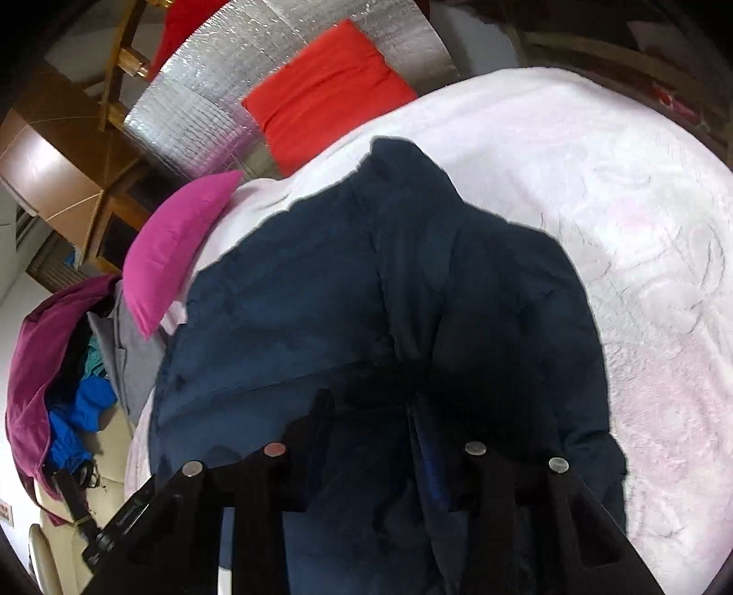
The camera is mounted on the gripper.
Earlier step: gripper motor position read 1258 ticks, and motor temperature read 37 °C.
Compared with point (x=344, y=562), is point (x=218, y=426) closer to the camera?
no
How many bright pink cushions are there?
One
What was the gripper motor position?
1258 ticks
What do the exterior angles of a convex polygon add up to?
Taking one at each vertex, they add up to 360 degrees.
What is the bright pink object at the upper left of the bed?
It is a pink pillow or cushion.
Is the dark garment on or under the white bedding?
On
